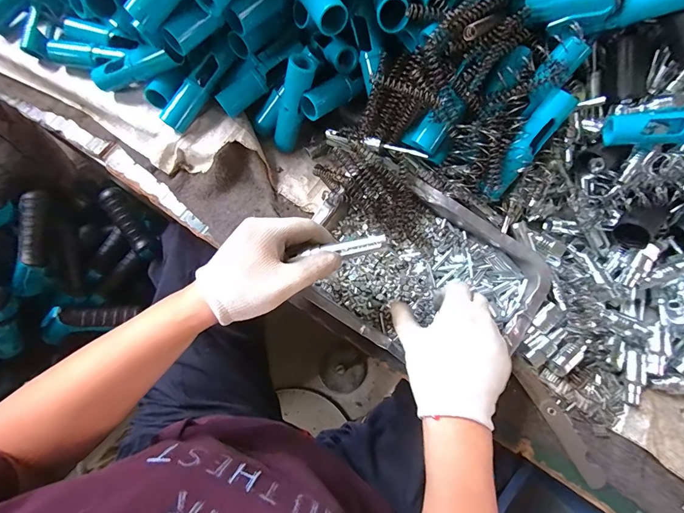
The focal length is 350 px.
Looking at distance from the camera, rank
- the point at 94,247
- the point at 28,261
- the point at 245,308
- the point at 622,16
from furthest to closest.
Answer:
the point at 94,247 → the point at 28,261 → the point at 622,16 → the point at 245,308

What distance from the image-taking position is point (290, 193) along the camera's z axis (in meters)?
0.438

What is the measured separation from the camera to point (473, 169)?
37.8 cm

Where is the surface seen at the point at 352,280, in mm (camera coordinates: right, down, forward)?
(12, 27, 400)

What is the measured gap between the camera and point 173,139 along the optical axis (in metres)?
0.428

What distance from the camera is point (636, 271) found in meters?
0.357

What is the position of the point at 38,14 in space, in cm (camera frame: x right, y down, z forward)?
(-39.0, -31.1, 44.1)

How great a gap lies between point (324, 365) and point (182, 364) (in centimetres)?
48.6

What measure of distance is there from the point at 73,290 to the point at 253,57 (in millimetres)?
403

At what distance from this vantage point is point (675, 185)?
13.32 inches

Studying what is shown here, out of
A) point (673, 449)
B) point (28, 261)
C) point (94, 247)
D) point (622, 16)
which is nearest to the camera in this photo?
point (622, 16)

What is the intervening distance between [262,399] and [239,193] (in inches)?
12.54

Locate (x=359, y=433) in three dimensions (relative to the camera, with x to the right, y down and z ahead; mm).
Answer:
(28, 278, 550)

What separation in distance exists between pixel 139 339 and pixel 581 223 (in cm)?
46.5

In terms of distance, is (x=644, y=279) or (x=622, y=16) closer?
(x=622, y=16)

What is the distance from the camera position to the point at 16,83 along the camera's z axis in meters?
0.488

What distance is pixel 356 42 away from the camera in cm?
37.2

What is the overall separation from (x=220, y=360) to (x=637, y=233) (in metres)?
0.535

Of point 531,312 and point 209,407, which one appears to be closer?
point 531,312

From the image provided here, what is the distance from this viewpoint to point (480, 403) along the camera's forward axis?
0.286m

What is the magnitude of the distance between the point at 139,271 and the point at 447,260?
474mm

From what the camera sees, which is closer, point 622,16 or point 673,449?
point 622,16

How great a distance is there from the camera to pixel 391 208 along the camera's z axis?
407 millimetres
